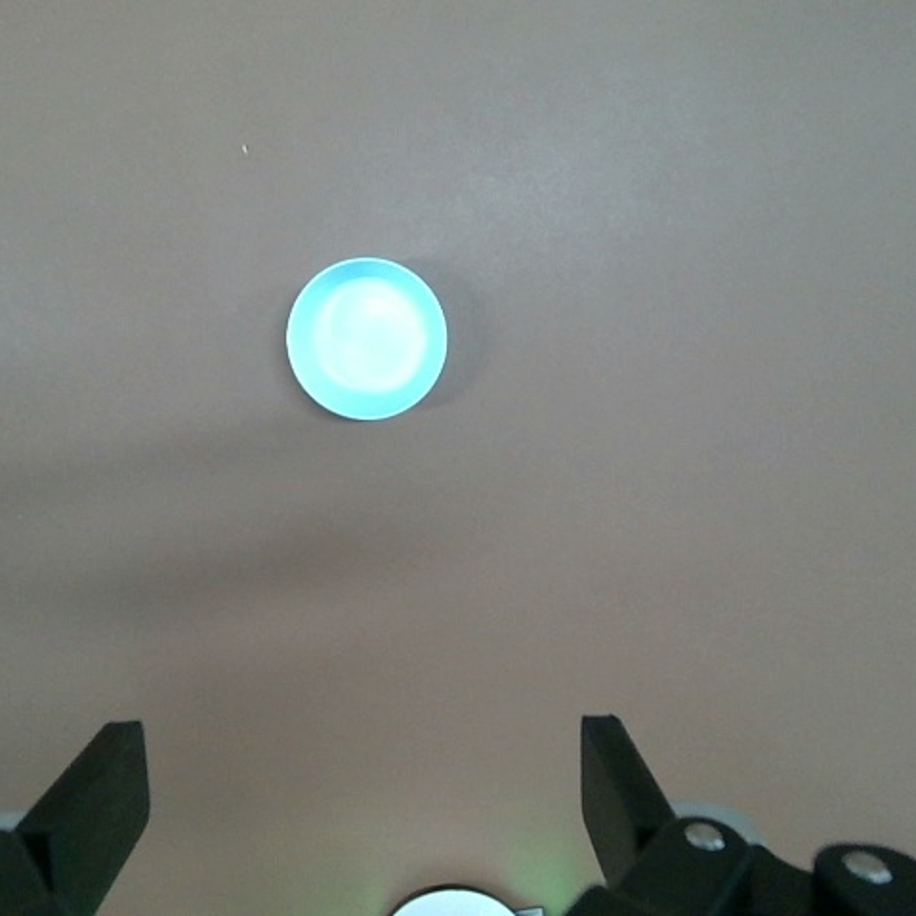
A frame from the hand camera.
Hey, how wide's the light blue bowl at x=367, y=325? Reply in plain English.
Around 12.0 cm across.
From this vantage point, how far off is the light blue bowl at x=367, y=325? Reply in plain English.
57.8 cm.
